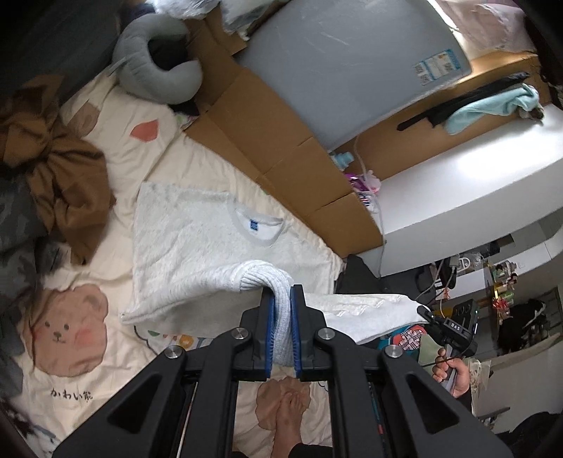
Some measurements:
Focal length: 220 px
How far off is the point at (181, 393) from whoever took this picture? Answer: 2.3 inches
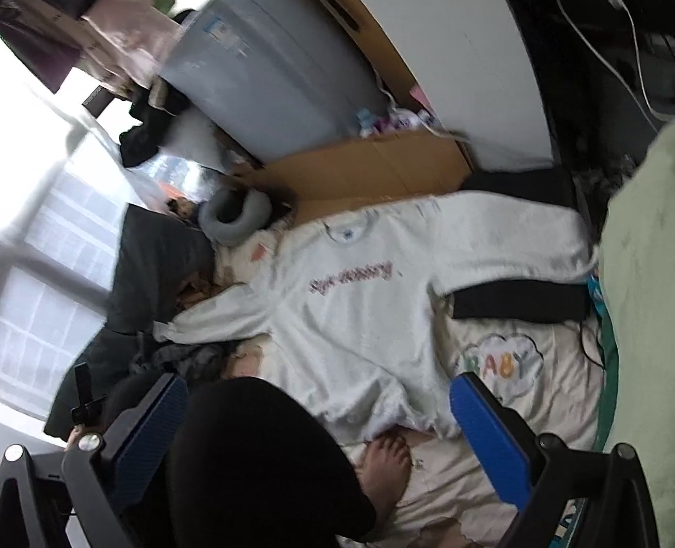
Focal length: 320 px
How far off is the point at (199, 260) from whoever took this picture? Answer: 47.6 inches
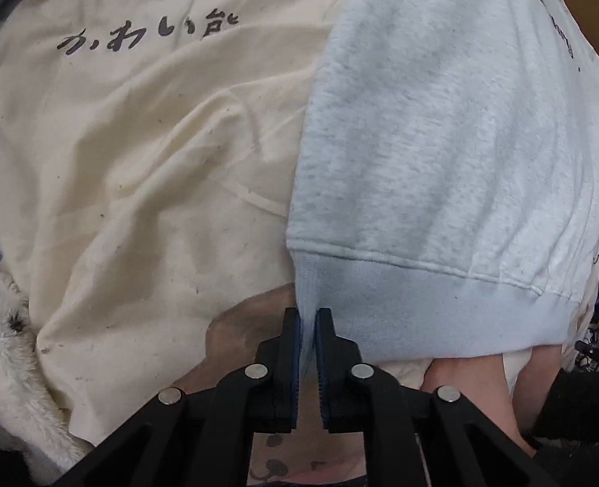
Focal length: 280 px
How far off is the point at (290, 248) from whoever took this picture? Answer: 4.9 inches
